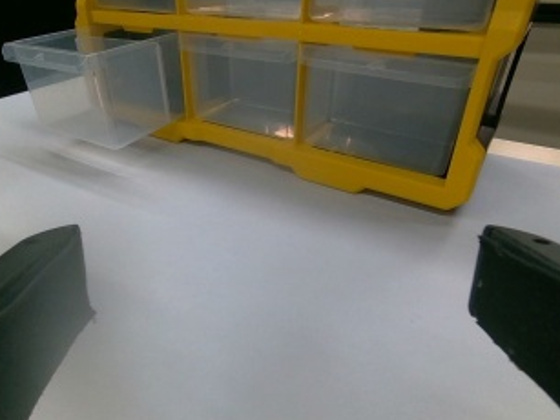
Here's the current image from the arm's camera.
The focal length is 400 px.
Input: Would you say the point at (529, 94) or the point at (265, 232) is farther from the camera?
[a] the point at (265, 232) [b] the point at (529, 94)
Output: b
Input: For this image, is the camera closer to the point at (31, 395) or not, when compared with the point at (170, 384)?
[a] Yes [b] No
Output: a
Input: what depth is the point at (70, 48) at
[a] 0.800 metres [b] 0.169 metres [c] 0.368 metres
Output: c
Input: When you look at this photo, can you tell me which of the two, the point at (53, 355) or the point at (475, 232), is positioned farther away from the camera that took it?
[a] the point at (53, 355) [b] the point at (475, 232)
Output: b
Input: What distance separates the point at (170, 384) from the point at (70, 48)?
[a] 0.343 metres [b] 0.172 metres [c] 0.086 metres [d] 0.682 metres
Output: a
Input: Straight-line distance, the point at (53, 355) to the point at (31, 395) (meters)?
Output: 0.008 metres
